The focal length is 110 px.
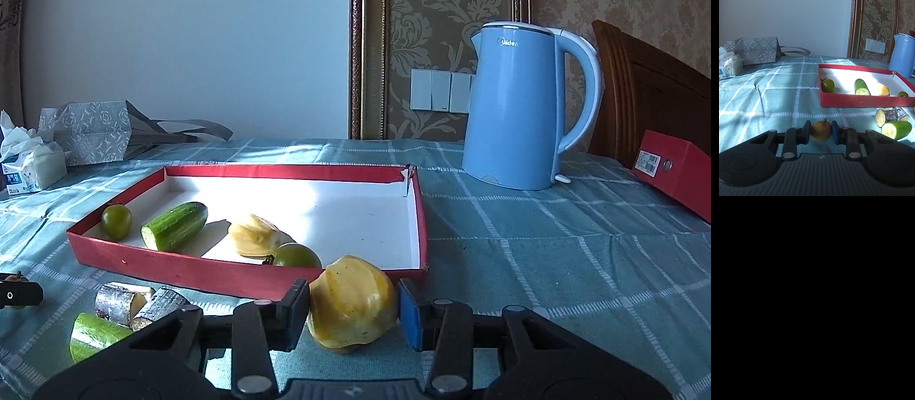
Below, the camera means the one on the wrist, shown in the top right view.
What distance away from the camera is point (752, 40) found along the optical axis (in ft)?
1.29

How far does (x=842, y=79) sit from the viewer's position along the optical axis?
33.7 cm

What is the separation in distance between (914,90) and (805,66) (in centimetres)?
42.3

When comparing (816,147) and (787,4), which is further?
(787,4)

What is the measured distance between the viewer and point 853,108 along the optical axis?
22.9 centimetres

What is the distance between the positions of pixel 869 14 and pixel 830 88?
0.69 metres

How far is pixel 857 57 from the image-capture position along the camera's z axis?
0.70m

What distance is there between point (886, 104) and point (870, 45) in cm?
61.7

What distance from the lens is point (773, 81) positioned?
317 mm

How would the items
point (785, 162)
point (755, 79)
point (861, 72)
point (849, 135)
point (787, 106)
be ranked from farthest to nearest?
point (861, 72) > point (755, 79) > point (787, 106) > point (849, 135) > point (785, 162)

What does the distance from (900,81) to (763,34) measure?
0.84 metres

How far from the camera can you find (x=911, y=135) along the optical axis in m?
0.16

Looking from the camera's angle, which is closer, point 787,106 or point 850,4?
point 787,106

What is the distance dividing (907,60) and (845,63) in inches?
13.82

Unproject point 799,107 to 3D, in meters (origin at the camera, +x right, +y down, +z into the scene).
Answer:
(-0.035, 0.019, 0.219)

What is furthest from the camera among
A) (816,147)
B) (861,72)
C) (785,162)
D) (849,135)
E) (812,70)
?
(812,70)

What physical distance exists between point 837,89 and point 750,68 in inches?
15.12

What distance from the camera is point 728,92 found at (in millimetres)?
249

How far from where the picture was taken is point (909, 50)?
393 millimetres

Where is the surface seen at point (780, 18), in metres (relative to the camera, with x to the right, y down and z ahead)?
(-0.251, -0.523, 0.578)

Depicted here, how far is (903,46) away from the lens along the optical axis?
1.334ft

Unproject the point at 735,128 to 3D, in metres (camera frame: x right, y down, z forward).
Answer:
(-0.148, 0.056, 0.158)

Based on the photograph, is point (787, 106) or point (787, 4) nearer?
point (787, 106)
